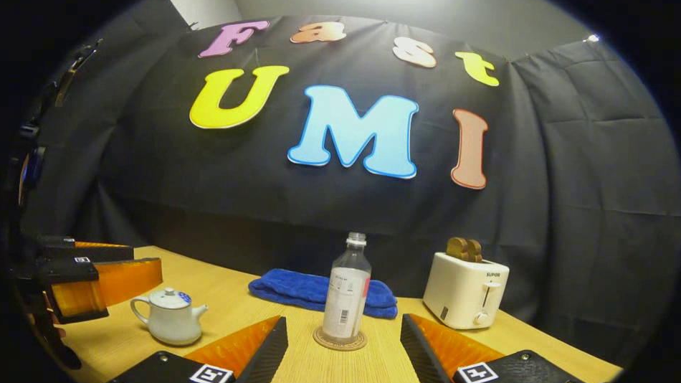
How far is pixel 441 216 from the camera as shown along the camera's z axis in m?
0.585

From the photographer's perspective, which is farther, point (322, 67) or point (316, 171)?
point (322, 67)

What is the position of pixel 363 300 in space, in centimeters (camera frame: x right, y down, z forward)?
(3.3, 17.1, 28.0)

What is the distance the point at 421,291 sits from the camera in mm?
547

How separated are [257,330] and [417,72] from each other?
891mm

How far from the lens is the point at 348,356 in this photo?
229 mm

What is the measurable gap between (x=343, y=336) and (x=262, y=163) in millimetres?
500

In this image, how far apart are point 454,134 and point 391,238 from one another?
1.386ft

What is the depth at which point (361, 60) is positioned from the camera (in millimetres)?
687

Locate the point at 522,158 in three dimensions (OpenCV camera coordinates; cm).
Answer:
(66.3, -16.9, 62.8)

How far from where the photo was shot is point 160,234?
0.550 metres

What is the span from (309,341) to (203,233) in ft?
1.546

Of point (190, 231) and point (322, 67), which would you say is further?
point (322, 67)

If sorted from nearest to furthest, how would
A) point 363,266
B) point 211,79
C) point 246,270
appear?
point 363,266, point 246,270, point 211,79

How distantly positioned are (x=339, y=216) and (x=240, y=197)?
0.270 metres

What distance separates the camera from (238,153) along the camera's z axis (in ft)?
1.910

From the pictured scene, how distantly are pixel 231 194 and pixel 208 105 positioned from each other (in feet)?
1.184

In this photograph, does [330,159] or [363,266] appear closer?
[363,266]

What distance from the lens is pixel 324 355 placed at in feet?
0.748

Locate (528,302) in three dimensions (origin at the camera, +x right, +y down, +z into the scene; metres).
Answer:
(0.702, 0.425, 0.513)

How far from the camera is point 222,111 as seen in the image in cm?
59.2

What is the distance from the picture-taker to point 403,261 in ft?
1.841

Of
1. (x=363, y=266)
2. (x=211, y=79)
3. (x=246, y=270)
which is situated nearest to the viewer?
(x=363, y=266)
